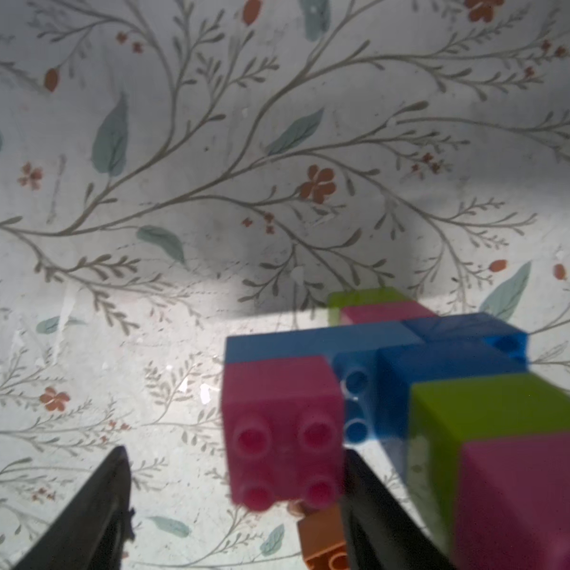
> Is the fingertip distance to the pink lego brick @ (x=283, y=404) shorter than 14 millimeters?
No.
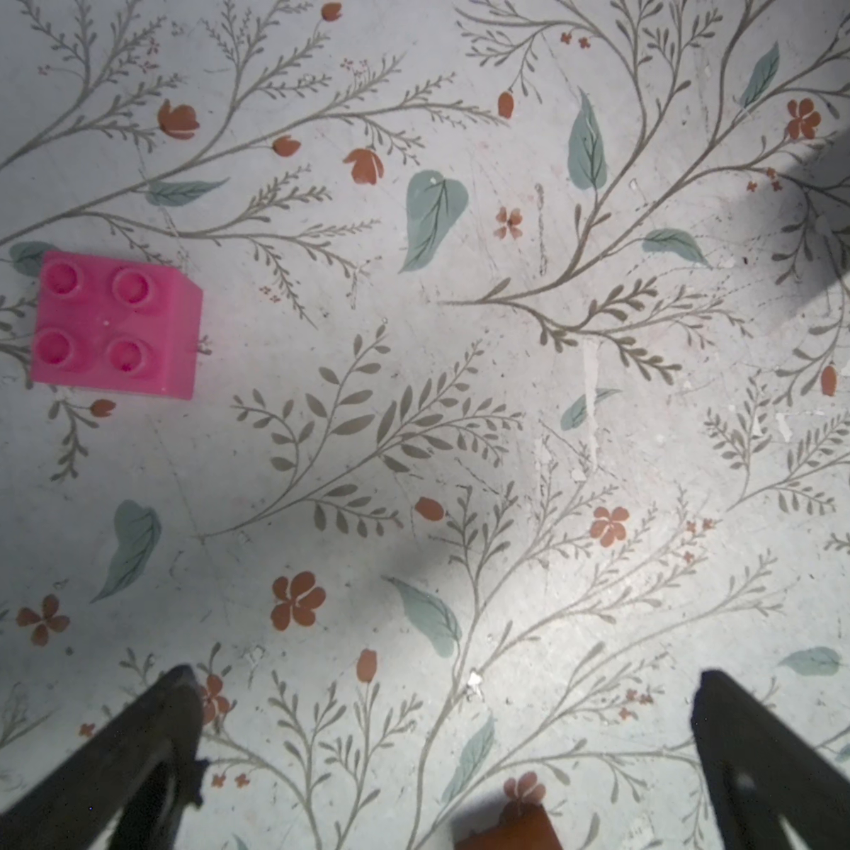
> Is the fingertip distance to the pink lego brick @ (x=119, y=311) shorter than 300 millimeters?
Yes.
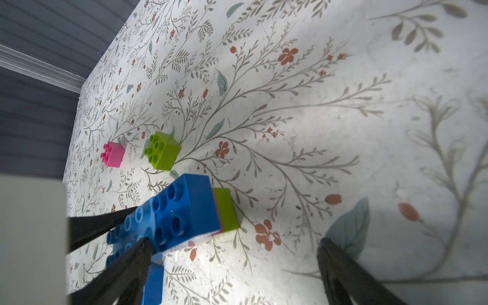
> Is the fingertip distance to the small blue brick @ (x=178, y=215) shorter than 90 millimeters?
Yes.
